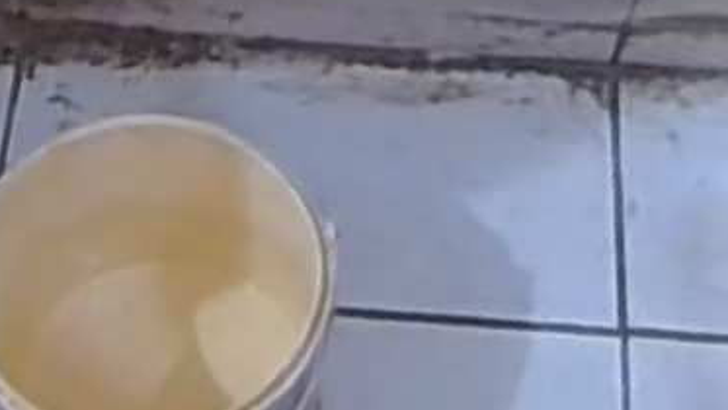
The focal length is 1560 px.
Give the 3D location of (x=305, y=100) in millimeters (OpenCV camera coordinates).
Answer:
(-39, -70, 1050)

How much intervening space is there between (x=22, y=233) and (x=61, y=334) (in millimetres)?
96

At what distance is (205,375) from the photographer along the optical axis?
0.92 metres

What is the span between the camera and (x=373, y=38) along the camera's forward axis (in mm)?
1064

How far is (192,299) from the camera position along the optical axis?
0.95 m

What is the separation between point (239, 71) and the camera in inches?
42.28

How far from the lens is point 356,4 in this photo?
1040mm

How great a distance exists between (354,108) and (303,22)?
68mm

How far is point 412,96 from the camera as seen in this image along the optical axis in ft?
3.49

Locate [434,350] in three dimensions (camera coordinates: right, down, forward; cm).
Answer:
(4.3, 8.9, 95.3)

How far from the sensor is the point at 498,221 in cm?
100.9

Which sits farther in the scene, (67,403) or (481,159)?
(481,159)

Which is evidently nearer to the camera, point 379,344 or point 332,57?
point 379,344

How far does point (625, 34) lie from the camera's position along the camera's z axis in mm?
1054

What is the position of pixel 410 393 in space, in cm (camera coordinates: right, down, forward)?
(2.8, 11.4, 94.6)

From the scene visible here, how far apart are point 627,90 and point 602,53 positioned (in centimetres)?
3.3

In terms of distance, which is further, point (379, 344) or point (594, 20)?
point (594, 20)

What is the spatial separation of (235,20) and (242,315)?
0.24m

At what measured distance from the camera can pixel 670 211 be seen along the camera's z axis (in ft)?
3.39

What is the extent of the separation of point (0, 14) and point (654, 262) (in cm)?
46.8

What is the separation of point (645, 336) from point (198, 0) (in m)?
0.37
